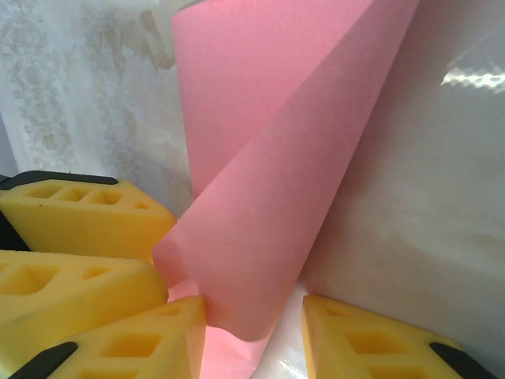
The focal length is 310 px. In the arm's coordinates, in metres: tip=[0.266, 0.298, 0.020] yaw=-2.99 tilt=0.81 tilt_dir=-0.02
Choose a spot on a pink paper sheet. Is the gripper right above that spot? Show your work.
Pink paper sheet: at (282, 76)
Spot straight below the gripper: (254, 310)
Offset right in the image ≈ 0.004 m
Offset up in the image ≈ 0.066 m
Image right, in the arm's axes = (cos(yaw), sin(yaw)) = (cos(-2.99), sin(-2.99)) = (-0.989, -0.151)
Image up, in the arm's axes = (-sin(yaw), cos(yaw)) = (0.151, -0.989)
Move = offset right × image right + offset up × image up = 0.004 × (-0.989, -0.151) + 0.066 × (0.151, -0.989) = (0.006, -0.066) m
New position = tip + move = (0.266, 0.298) + (0.006, -0.066) = (0.272, 0.232) m
Length of the move = √(0.006² + (-0.066)²) = 0.066 m
Lined up (within 0.02 m)? 0.066 ≥ 0.02, so no
